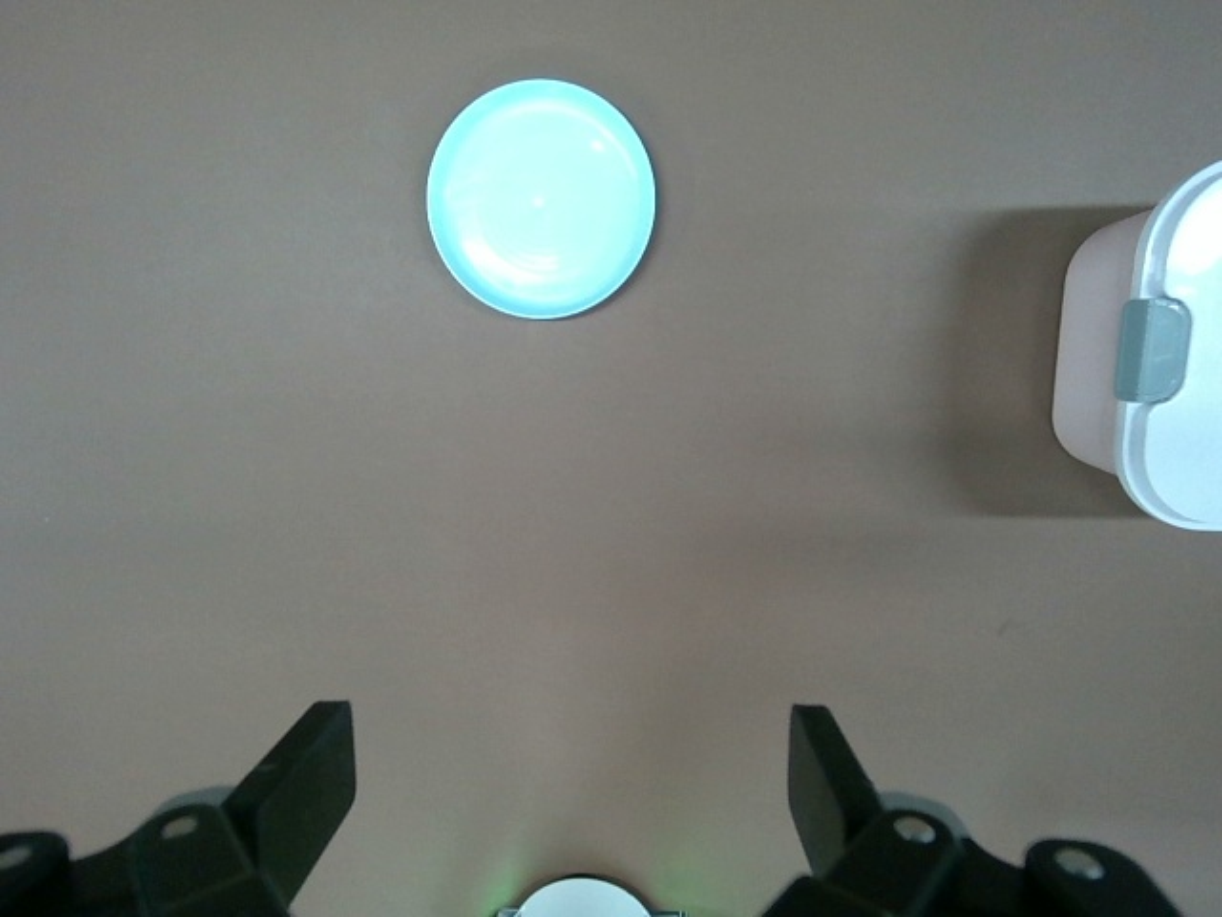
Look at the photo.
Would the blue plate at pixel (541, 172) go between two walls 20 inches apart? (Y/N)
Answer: Y
